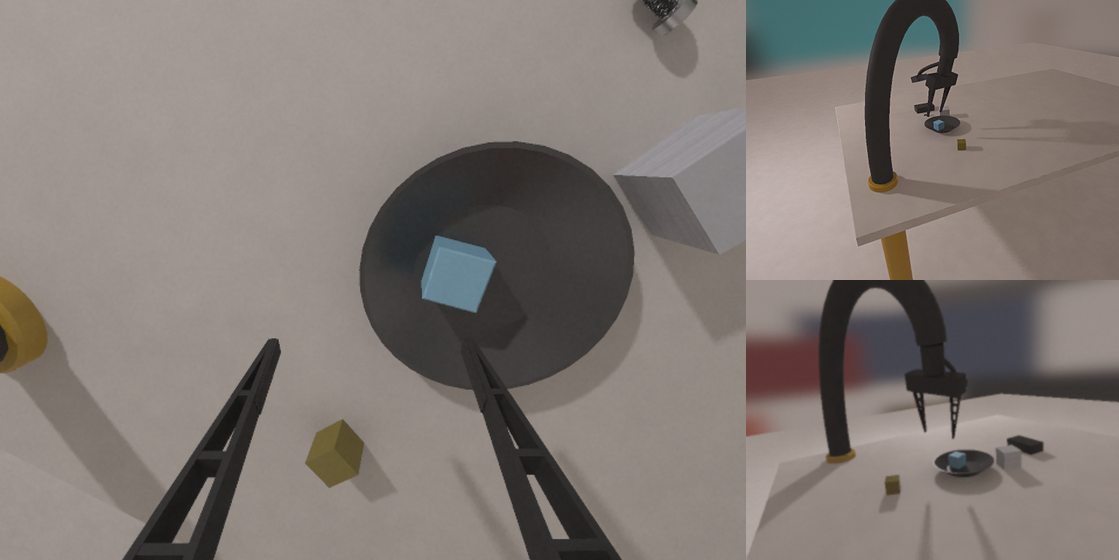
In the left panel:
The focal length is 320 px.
The block near [457, 274] or the spot at pixel [196, 420], farther from camera?
The spot at pixel [196, 420].

Out of the bolt near [669, 13] and the spot at pixel [300, 307], which is closer in?
The bolt near [669, 13].

which is deeper the spot at pixel [636, 384] or the spot at pixel [685, 24]
The spot at pixel [636, 384].

Calculate the distance from the block near [457, 274] to the plate near [533, 246]. Give it in cm. Round it. Say it as you would aloud.
Six centimetres.

I'm checking: the plate near [533, 246] further than 30 centimetres from the camera?
No.

Depth estimate for the spot at pixel [295, 36], please. Give it in cm. Round it. Say it as you would aloud.
Eighteen centimetres.

What's the camera depth reading for the spot at pixel [644, 294]? Give it in cm. Round it. Say it as you would aloud.
Twenty centimetres.

Camera-to-spot at pixel [284, 427] range? Give it in cm. Round it. Say it as you would aloud.
Twenty-eight centimetres.

